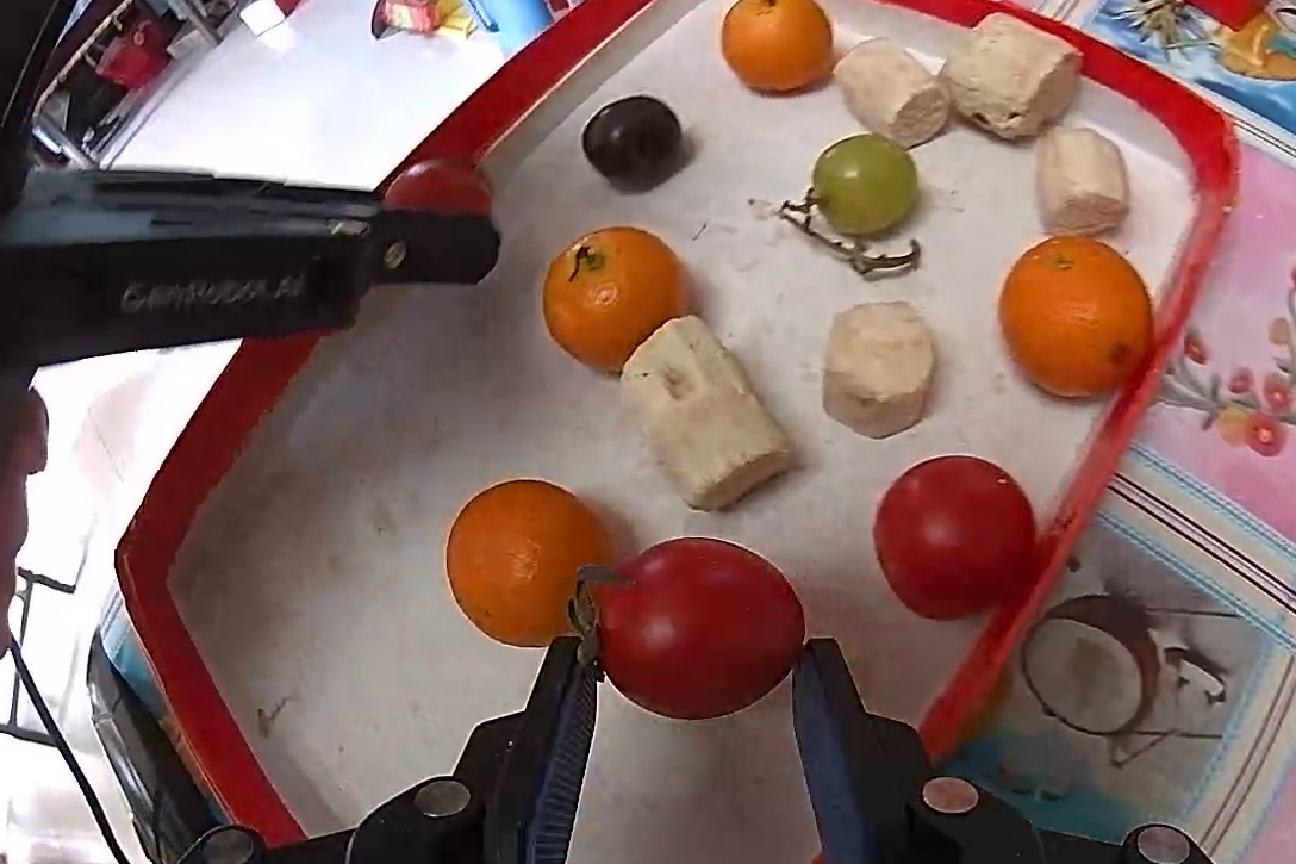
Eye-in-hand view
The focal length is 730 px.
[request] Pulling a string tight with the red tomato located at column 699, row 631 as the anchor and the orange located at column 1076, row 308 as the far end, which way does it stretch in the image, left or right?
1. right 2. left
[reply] 1
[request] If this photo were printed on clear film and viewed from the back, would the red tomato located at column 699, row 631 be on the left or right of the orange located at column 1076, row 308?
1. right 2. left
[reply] 1
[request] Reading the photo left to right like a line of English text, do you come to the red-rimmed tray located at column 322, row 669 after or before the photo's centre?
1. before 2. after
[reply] 1
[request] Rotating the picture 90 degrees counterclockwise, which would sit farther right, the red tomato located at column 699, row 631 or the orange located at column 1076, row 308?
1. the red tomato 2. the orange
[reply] 1
